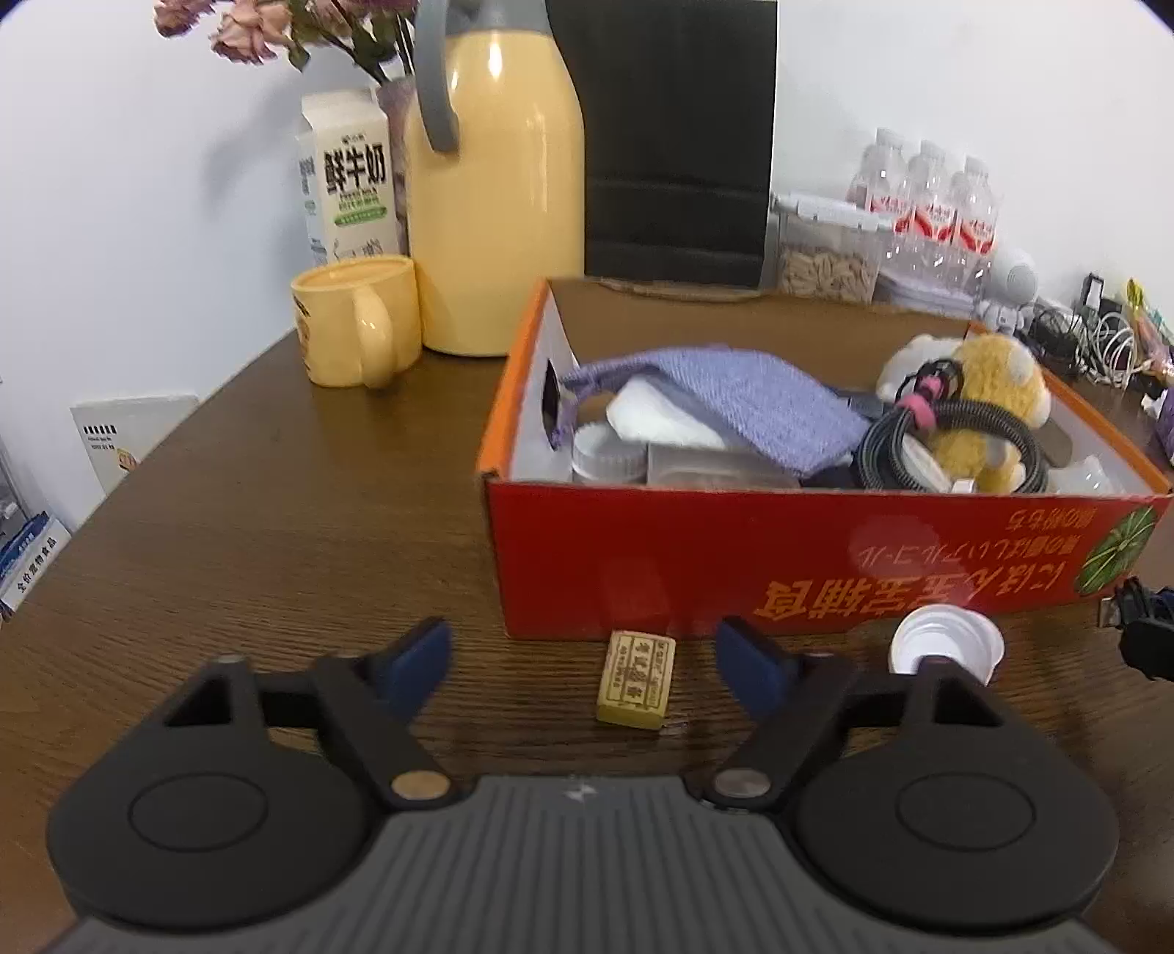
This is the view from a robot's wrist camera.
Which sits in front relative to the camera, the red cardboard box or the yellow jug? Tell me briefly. Looks like the red cardboard box.
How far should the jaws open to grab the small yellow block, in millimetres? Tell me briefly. Looks like 22 mm.
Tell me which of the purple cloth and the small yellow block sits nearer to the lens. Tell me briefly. Looks like the small yellow block.
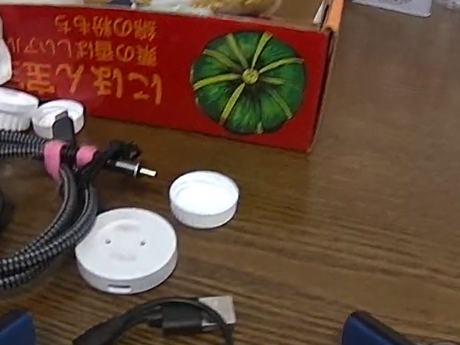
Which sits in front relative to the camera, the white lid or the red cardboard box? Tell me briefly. Looks like the white lid.
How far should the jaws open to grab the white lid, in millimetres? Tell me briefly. Looks like 30 mm.
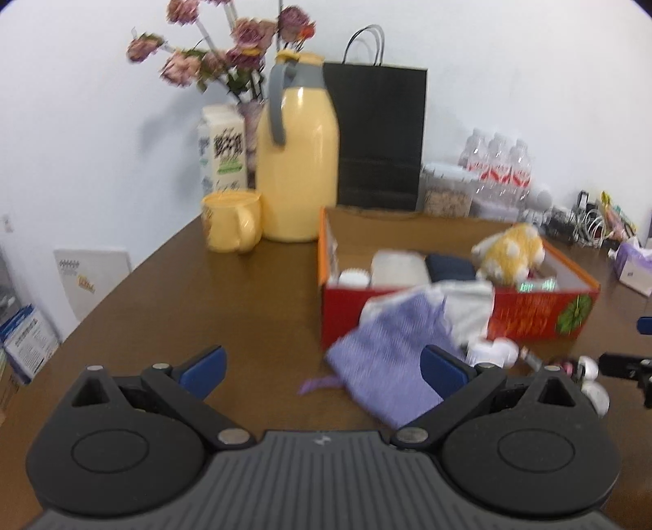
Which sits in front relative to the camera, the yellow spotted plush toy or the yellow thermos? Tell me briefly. Looks like the yellow spotted plush toy.
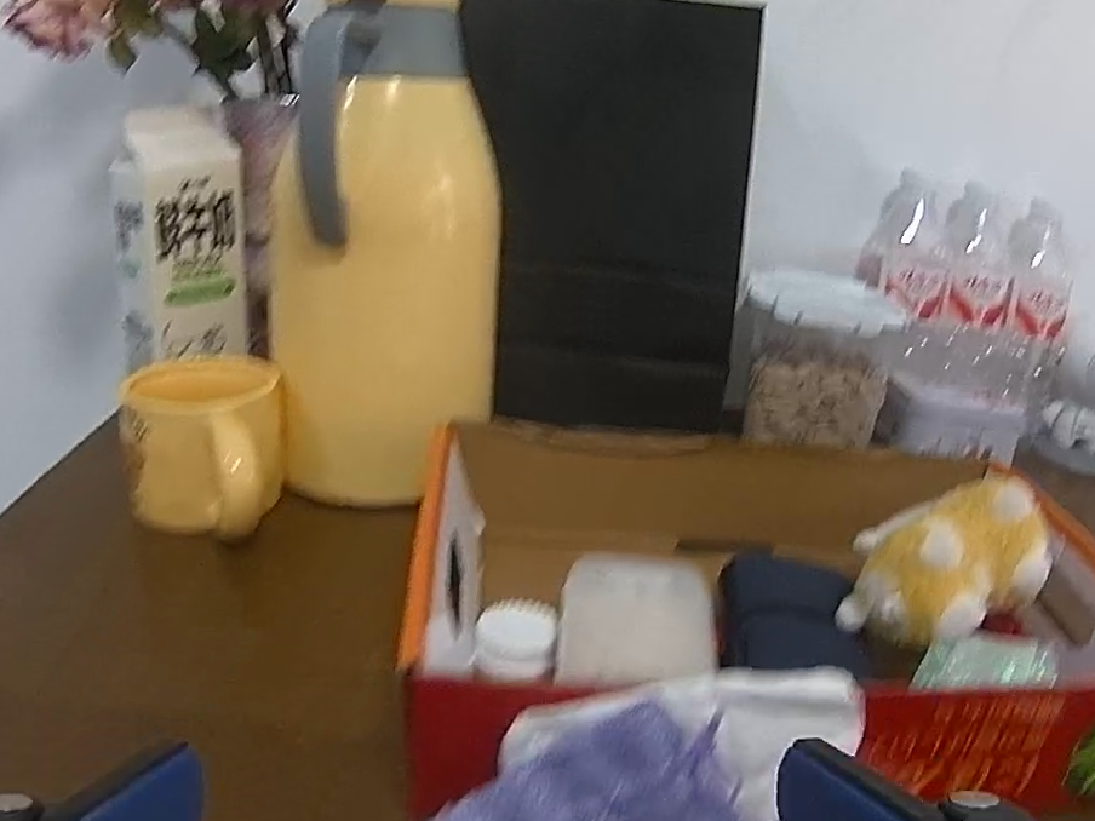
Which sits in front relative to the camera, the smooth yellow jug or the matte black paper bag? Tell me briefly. Looks like the smooth yellow jug.
